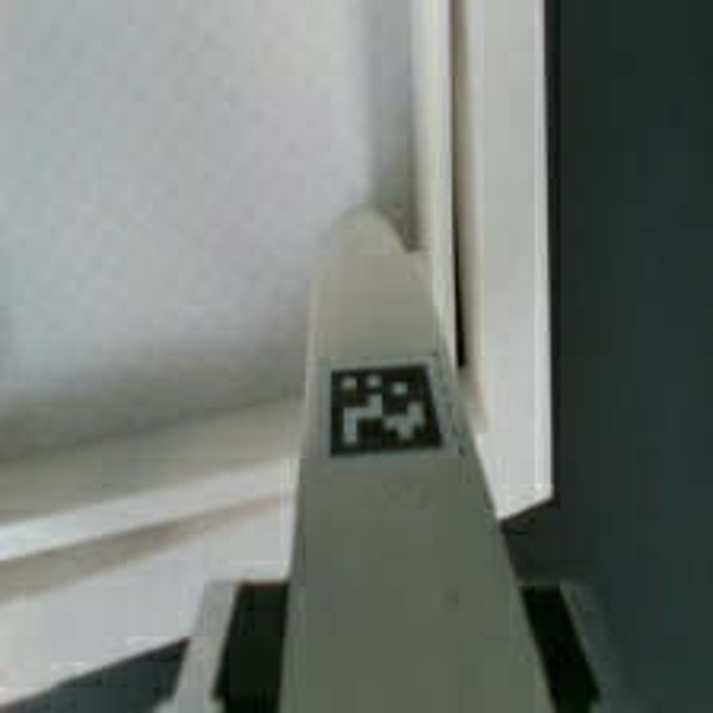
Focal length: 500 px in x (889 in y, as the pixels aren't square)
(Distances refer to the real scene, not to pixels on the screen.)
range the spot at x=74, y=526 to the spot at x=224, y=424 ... 2.0 inches.
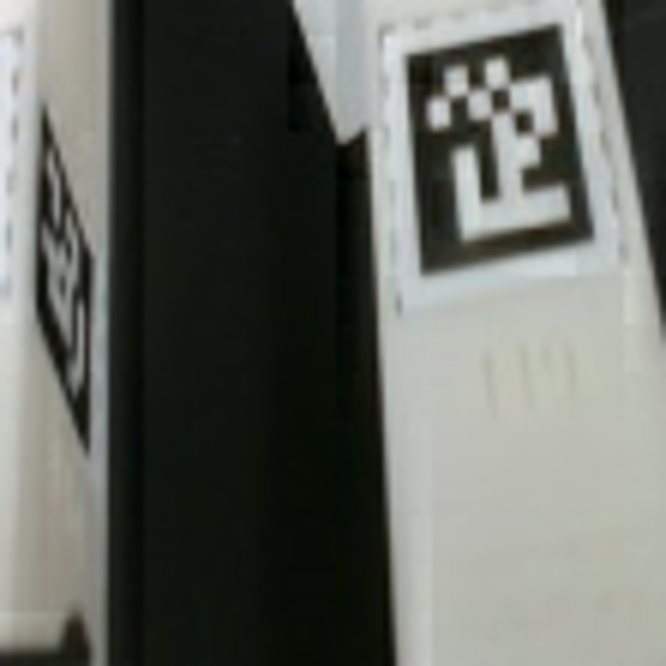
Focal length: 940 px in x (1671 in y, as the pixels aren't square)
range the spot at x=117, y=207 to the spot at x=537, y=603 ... 3.5 inches.
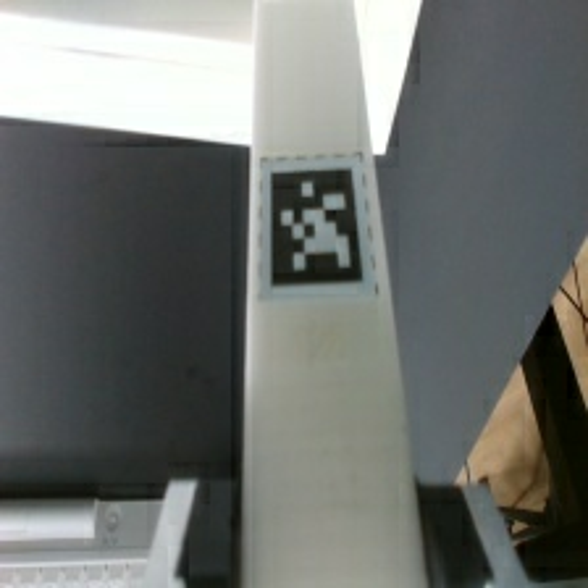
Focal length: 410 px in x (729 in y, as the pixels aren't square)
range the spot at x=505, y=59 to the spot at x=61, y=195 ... 9.7 inches.
